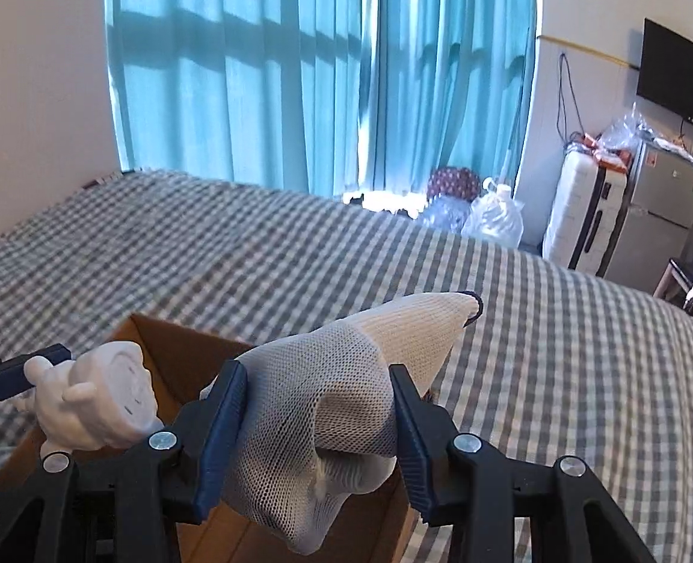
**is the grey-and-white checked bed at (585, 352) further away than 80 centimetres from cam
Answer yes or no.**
no

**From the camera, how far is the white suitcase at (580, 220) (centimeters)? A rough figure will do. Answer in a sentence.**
Looking through the camera, the white suitcase at (580, 220) is about 142 centimetres away.

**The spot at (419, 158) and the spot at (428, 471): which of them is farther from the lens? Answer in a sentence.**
Of the spot at (419, 158) and the spot at (428, 471), the camera is farther from the spot at (419, 158).

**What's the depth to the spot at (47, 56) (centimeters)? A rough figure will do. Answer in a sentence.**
The distance from the camera to the spot at (47, 56) comes out to 42 centimetres.

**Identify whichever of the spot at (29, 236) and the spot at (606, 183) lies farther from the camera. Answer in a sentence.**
Out of the spot at (29, 236) and the spot at (606, 183), the one further from the camera is the spot at (606, 183).

